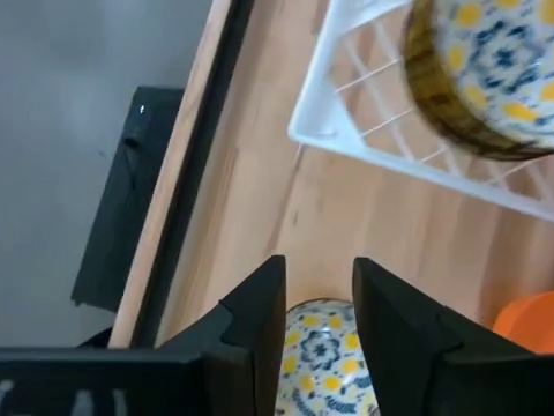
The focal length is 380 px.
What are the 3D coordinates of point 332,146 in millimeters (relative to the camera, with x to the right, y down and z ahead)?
(37, -40, 245)

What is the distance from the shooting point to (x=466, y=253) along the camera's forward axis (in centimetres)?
39.2

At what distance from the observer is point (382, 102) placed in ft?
1.331

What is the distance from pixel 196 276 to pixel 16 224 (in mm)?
1127

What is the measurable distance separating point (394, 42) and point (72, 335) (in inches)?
49.17

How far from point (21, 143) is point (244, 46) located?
45.62 inches

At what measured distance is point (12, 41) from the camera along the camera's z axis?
4.181ft

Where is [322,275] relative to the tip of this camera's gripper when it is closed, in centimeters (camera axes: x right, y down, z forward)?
(3.4, 5.1, 28.4)

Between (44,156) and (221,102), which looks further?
(44,156)

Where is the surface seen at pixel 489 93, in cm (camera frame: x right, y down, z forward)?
(10.4, -5.6, 17.8)

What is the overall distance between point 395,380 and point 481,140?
156 mm

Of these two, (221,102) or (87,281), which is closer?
(221,102)

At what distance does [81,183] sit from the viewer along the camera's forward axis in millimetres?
1234

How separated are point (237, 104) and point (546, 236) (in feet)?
1.200

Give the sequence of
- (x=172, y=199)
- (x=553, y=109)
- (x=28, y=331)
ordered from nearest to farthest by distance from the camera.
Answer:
(x=553, y=109)
(x=172, y=199)
(x=28, y=331)

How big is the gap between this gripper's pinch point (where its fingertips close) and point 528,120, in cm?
14.2

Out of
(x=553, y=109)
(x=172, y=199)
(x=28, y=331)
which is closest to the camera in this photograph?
(x=553, y=109)

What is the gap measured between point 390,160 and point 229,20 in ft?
0.878

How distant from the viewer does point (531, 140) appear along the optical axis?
17.2 cm

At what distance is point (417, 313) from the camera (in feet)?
0.231

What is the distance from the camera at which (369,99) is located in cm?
40.6

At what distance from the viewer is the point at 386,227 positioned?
395 millimetres

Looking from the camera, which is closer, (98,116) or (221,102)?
(221,102)

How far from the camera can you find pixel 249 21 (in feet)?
1.355

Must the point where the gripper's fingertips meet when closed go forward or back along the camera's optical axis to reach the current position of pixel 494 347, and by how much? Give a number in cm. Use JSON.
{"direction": "back", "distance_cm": 5.1}

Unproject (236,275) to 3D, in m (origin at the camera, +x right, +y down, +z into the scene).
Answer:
(-0.043, 0.071, 0.394)

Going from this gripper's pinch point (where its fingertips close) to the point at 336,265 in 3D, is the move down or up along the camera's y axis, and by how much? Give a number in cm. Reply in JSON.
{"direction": "down", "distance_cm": 4.0}
